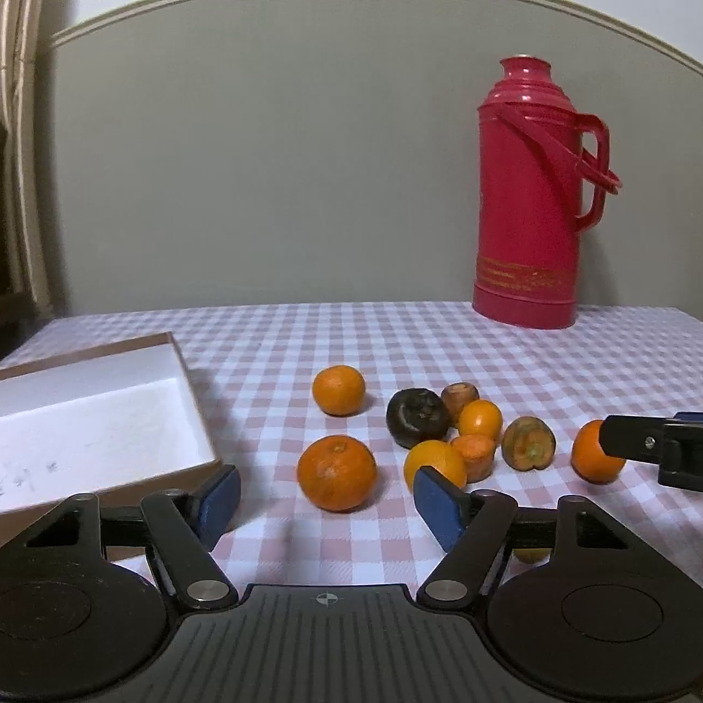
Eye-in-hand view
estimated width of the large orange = 4.1 cm
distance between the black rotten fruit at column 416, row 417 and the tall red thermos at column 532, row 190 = 34.4 cm
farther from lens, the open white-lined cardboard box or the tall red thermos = the tall red thermos
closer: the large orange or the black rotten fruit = the large orange
